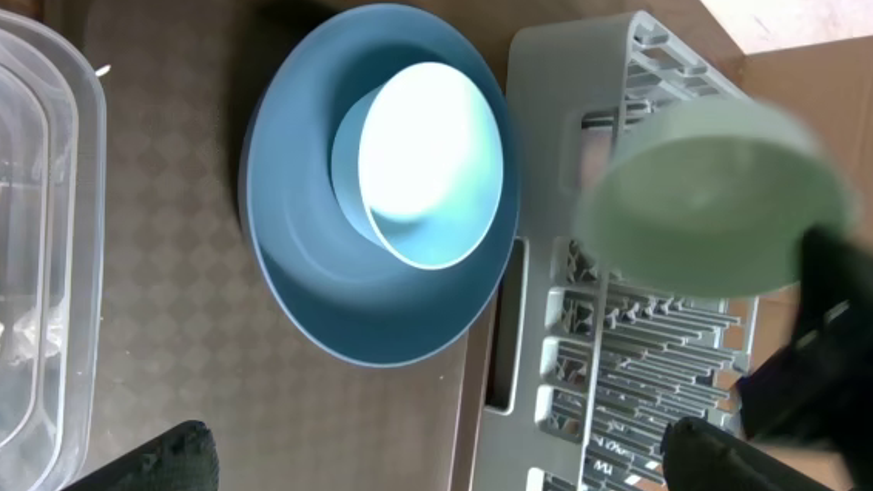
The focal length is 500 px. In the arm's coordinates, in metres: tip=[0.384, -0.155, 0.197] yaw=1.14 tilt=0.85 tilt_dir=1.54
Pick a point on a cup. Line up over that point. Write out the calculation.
Cup: pixel (418, 142)
Spot straight below the gripper: (121, 289)
Error right in the image ≈ 0.181 m
Error up in the image ≈ 0.079 m
Image right, in the arm's axes = (cos(yaw), sin(yaw)) = (cos(1.14), sin(1.14)) = (0.418, 0.909)
Image up, in the arm's axes = (-sin(yaw), cos(yaw)) = (-0.909, 0.418)
Move = error right * image right + error up * image up = 0.181 * (0.418, 0.909) + 0.079 * (-0.909, 0.418) = (0.004, 0.198) m
Goal = tip + move = (0.384, -0.155) + (0.004, 0.198) = (0.388, 0.043) m
Distance to move = sqrt(0.004^2 + 0.198^2) = 0.198 m
Lined up before moving (within 0.02 m)? 0.198 >= 0.02, so no
